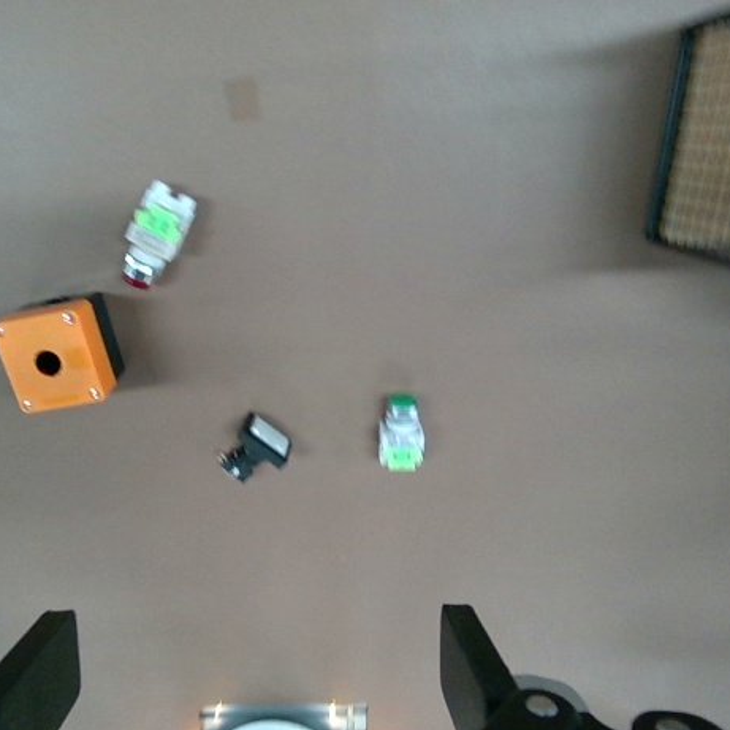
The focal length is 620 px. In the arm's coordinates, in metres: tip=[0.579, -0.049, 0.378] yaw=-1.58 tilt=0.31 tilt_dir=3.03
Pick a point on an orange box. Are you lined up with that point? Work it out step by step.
Orange box: pixel (56, 347)
Where the gripper would land: (304, 284)
Error right in the picture ≈ -0.193 m
Error up in the picture ≈ -0.034 m
Picture right, in the arm's axes = (cos(yaw), sin(yaw)) = (cos(-1.58), sin(-1.58)) = (-0.009, -1.000)
Picture up, in the arm's axes = (-sin(yaw), cos(yaw)) = (1.000, -0.009)
Move = error right × picture right + error up × picture up = -0.193 × (-0.009, -1.000) + (-0.034) × (1.000, -0.009) = (-0.032, 0.193) m
Goal = tip + move = (0.579, -0.049) + (-0.032, 0.193) = (0.547, 0.144) m
Length of the move = √((-0.032)² + 0.193²) = 0.196 m
Lined up (within 0.02 m)? 0.196 ≥ 0.02, so no
